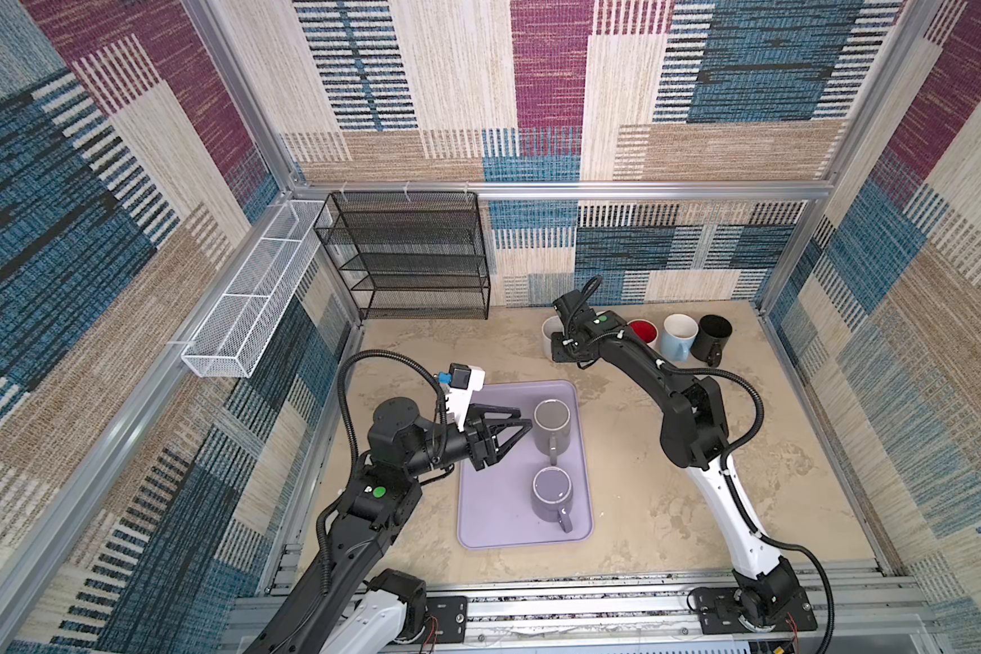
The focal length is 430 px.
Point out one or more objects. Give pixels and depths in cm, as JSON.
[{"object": "black ceramic mug", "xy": [713, 330], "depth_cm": 104.5}, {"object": "purple ceramic mug", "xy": [551, 502], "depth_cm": 79.5}, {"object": "grey ceramic mug", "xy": [551, 416], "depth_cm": 88.1}, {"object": "black wire mesh shelf", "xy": [401, 255], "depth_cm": 112.1}, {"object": "white wire mesh basket", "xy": [231, 344], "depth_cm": 71.1}, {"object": "aluminium front rail", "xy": [856, 617], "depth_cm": 74.9}]
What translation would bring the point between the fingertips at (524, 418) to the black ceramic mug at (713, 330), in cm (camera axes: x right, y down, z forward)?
44.6, -15.6, 37.1
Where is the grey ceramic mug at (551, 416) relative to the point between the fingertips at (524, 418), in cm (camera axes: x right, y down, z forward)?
4.7, 2.8, 20.7
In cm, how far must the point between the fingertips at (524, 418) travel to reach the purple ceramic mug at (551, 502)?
21.7
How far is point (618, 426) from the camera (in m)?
0.996
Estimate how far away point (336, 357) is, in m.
1.171
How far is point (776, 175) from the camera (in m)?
0.968
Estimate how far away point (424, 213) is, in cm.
103.4
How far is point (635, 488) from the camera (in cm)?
90.5
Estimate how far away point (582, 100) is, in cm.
83.3
